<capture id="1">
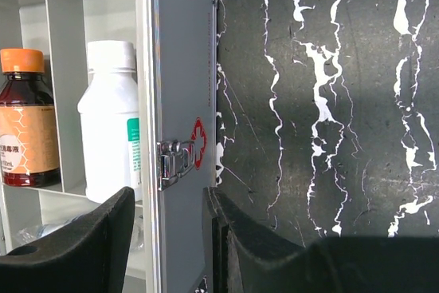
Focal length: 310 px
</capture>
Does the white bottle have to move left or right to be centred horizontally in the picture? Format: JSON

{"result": "right"}

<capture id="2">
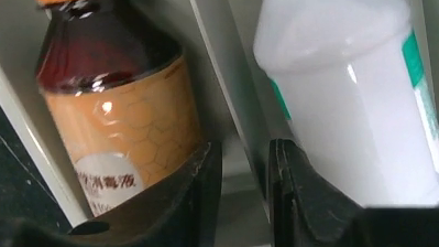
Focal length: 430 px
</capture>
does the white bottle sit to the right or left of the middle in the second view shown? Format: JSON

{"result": "right"}

